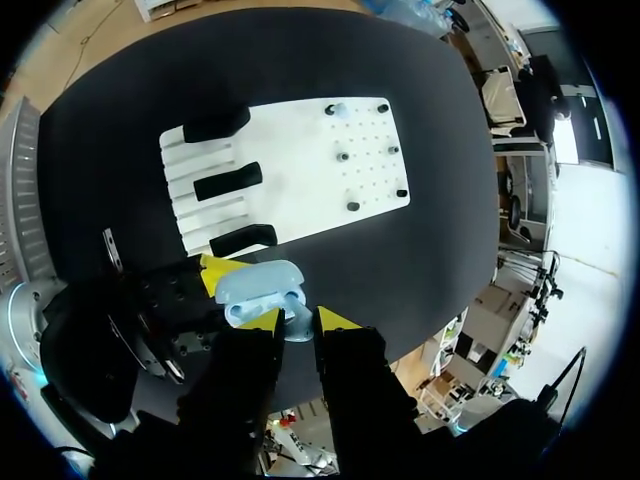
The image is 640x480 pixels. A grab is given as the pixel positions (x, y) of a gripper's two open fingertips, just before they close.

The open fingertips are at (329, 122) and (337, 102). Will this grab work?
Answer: Yes

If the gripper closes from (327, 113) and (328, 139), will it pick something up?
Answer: No

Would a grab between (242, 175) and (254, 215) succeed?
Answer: No

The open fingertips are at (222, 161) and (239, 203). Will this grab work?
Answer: Yes

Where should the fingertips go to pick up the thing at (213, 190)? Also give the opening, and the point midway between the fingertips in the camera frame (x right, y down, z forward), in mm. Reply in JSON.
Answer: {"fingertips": [[223, 162], [233, 202]], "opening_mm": 42, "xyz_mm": [-79, -50, 197]}

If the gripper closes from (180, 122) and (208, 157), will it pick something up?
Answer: Yes

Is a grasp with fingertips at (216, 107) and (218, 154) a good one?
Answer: Yes

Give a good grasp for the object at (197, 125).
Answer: [[215, 110], [219, 150]]

